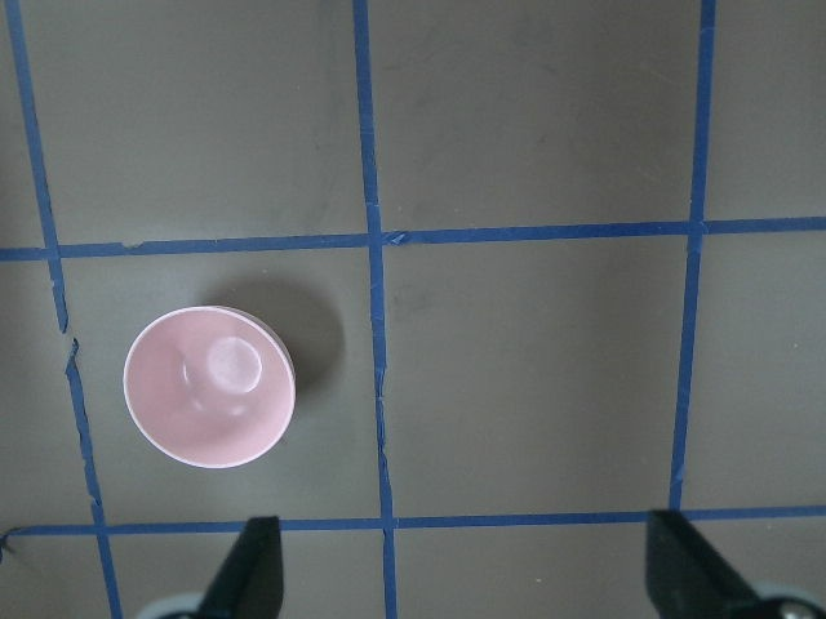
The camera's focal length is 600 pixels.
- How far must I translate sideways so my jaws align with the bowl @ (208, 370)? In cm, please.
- left by 17.5 cm
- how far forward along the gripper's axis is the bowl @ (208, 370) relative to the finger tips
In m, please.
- 0.301 m
